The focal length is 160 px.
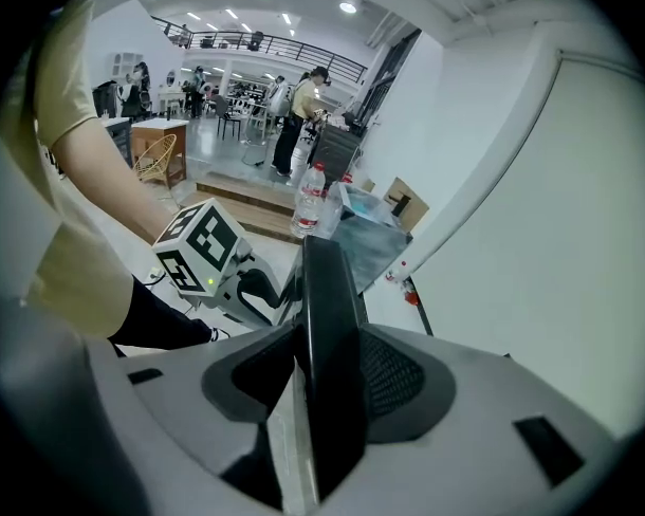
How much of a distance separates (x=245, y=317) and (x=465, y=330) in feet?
3.50

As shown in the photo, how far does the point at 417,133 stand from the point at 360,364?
1.76 m

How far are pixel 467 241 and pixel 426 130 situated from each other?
996 millimetres

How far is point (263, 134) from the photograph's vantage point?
9.582 ft

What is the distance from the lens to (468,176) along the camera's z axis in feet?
2.05

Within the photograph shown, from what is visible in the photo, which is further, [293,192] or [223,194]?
[293,192]

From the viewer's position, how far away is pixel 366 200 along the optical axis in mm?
1216

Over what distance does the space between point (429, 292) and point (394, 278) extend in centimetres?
28.8

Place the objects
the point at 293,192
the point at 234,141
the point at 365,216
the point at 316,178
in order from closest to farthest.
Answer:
the point at 365,216 < the point at 316,178 < the point at 293,192 < the point at 234,141

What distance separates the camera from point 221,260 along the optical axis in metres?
0.16

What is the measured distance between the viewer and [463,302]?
28.90 inches

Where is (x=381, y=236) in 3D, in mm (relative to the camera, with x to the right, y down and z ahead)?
(359, -131, 937)

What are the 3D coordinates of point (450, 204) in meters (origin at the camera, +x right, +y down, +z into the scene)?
(0.761, -0.308, 0.760)

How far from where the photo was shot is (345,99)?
3875mm

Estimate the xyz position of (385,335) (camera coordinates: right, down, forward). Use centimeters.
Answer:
(3.8, 4.8, 9.0)

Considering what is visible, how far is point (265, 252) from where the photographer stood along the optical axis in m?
1.49

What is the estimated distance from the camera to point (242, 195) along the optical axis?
157.3cm

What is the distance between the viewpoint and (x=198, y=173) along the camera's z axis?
1.53 metres

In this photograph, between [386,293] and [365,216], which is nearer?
[365,216]

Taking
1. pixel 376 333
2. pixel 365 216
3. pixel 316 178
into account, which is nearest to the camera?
pixel 376 333

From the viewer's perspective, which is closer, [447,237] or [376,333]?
[376,333]

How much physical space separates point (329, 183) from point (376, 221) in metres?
1.45

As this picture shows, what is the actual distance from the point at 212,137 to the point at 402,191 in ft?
11.12
